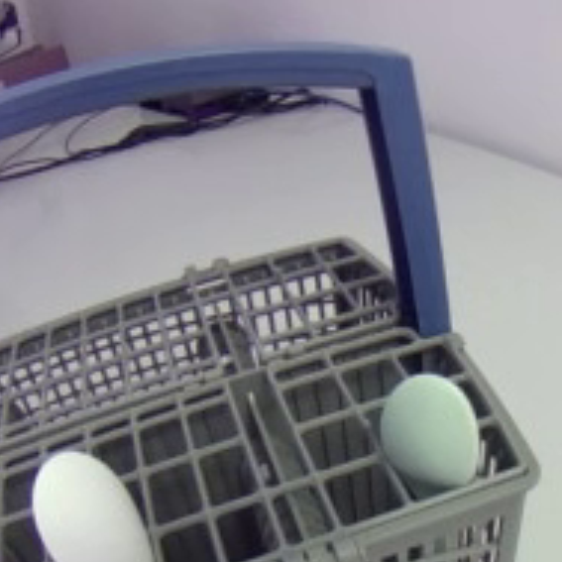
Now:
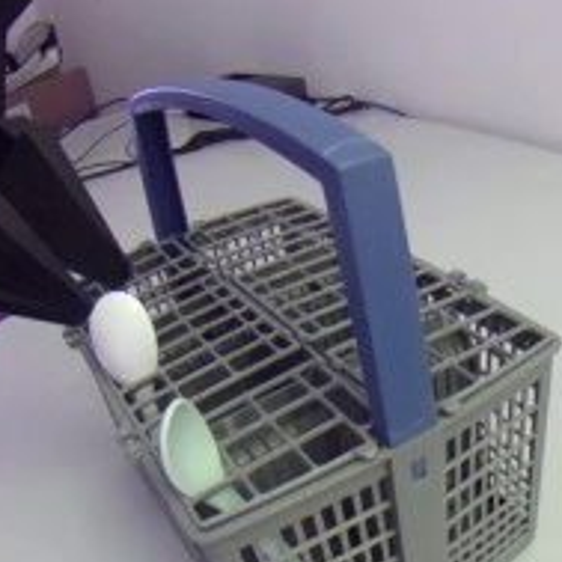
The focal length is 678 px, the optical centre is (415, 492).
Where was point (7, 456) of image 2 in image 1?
out of view
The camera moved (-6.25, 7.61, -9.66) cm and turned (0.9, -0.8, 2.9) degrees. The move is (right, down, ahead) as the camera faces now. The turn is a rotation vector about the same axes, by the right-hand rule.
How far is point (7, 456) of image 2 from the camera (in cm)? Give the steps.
In image 1: out of view, so can't triangulate
Estimated depth ~ 41.3 cm
